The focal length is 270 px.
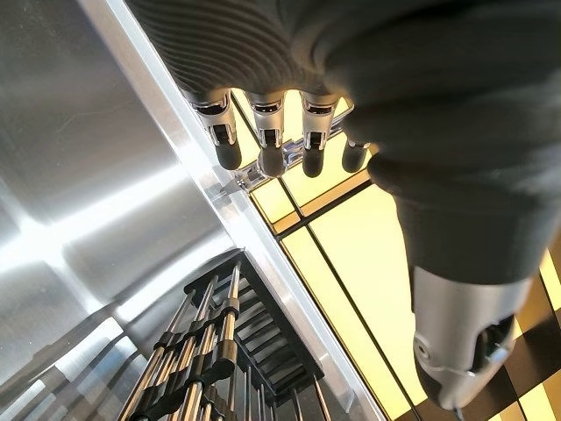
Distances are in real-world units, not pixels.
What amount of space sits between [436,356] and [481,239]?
51mm

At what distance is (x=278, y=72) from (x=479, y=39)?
0.06m

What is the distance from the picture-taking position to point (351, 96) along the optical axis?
63 millimetres

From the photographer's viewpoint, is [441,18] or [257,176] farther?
[257,176]

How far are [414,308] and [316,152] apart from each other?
0.409 feet

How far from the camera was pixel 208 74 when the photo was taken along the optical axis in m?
0.09

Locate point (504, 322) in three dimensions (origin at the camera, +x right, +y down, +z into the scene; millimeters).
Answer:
(60, 26, 75)

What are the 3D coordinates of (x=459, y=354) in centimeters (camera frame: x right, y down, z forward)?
(5.4, 4.0, 8.6)

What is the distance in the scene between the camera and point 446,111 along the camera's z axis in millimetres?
51

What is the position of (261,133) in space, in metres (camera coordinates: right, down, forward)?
(-0.016, -0.058, 0.170)

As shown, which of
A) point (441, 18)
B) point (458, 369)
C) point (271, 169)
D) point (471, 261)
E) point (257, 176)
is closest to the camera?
point (441, 18)

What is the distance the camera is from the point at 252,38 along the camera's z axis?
0.07m

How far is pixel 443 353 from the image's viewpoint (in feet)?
0.29

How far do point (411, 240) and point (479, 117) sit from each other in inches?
1.38

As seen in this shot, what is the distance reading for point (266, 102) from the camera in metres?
0.13

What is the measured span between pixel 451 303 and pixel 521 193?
0.04 m

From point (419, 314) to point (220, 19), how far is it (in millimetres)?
100

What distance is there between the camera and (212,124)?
141mm

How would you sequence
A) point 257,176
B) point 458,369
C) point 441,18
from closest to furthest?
1. point 441,18
2. point 458,369
3. point 257,176

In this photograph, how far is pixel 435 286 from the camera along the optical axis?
0.08m

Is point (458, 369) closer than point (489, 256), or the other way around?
point (489, 256)

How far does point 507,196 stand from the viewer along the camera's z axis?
55mm

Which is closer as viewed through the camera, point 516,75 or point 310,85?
point 516,75
